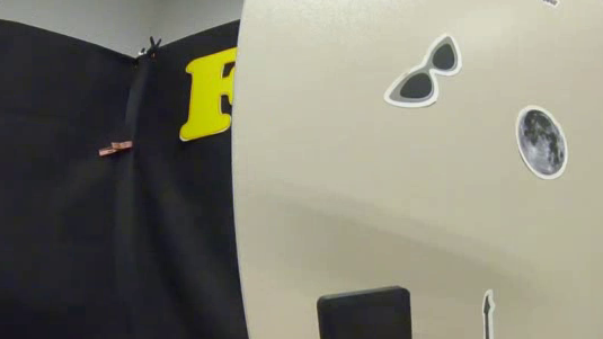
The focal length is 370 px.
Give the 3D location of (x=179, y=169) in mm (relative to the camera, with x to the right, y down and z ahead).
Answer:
(-296, -12, 855)

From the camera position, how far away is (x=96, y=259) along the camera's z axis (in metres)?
0.901

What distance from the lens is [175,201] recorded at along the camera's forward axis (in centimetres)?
84.1

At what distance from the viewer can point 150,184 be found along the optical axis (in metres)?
0.920

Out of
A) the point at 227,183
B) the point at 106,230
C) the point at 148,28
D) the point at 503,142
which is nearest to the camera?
the point at 503,142

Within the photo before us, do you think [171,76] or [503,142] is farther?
[171,76]

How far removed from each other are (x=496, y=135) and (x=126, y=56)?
122.5 cm

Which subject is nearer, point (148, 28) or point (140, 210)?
point (140, 210)

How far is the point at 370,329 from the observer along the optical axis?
0.331ft

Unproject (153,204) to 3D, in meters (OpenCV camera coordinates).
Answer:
(-0.389, 0.083, 0.898)

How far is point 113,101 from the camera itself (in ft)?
3.397

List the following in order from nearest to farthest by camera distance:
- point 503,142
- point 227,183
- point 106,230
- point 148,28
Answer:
point 503,142 < point 227,183 < point 106,230 < point 148,28

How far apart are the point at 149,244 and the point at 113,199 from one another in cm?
19.4

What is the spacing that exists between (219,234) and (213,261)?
0.227 ft

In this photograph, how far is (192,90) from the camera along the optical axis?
89.1cm

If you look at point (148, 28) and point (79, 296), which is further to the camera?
point (148, 28)

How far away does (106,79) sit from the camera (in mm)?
1047

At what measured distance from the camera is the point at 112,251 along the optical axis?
90.7 centimetres

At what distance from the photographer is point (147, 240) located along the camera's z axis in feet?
3.003

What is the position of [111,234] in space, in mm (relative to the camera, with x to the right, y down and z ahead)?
(-549, 171, 922)

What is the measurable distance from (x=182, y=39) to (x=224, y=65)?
0.239m

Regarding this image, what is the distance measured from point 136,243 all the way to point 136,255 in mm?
34

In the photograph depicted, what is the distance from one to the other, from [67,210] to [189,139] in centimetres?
46.4
